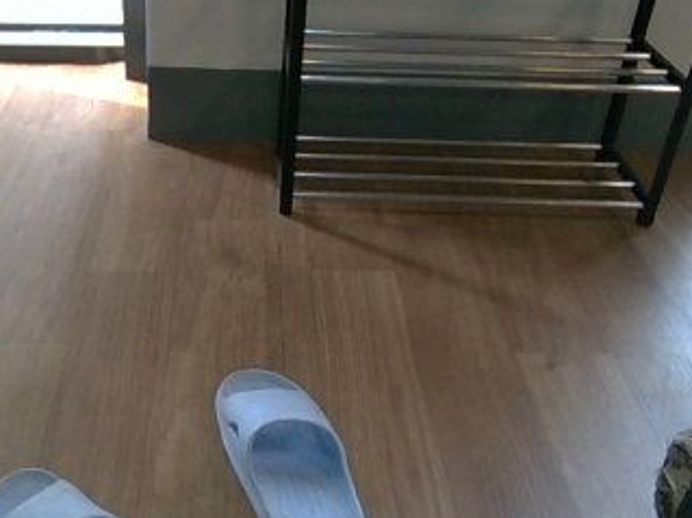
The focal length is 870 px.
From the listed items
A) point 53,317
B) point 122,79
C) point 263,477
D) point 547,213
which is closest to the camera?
point 263,477

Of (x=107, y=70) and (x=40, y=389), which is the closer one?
(x=40, y=389)

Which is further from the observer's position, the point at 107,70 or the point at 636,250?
the point at 107,70

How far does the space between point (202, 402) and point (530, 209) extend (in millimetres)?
570

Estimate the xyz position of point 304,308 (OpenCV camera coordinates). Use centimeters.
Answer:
(-4.7, 5.6, 96.7)

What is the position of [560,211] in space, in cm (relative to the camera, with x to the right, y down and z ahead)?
(28.0, -6.2, 120.1)

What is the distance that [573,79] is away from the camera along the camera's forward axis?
122.8cm

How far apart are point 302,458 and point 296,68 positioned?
1.593ft

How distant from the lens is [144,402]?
2.672ft

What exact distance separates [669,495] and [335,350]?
810mm

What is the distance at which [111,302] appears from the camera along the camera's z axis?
946mm

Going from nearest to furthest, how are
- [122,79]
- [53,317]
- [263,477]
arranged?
[263,477], [53,317], [122,79]

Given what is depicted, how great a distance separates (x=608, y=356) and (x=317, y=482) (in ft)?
1.244

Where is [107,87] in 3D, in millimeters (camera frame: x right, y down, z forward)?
(-414, -298, 1470)

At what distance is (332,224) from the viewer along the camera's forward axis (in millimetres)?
1121

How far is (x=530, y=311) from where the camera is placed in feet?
3.279

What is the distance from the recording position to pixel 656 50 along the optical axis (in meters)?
1.212

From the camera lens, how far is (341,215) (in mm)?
1144

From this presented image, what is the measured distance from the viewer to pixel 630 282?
1.062 m

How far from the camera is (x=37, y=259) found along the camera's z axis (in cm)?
101.3

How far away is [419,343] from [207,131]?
511 millimetres

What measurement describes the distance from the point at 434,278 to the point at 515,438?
0.260 meters
